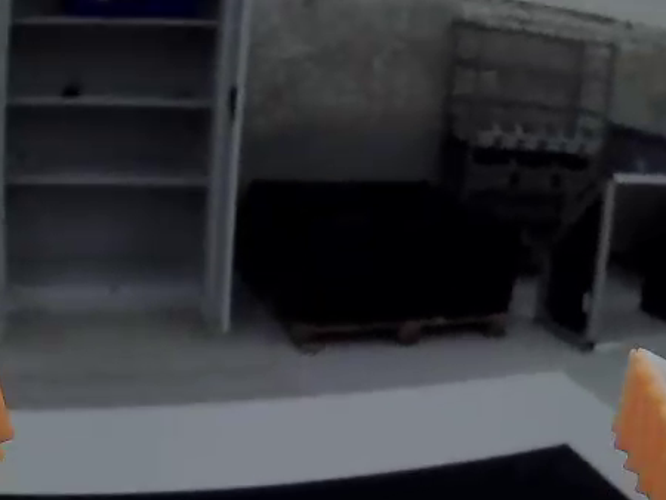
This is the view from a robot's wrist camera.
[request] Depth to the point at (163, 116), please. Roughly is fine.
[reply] 3.7 meters.
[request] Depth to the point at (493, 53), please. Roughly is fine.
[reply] 4.3 meters.
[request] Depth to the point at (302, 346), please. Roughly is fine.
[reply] 3.5 meters.
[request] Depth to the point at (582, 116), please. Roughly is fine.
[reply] 4.5 meters.
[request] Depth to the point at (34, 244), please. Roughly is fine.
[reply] 3.7 meters.
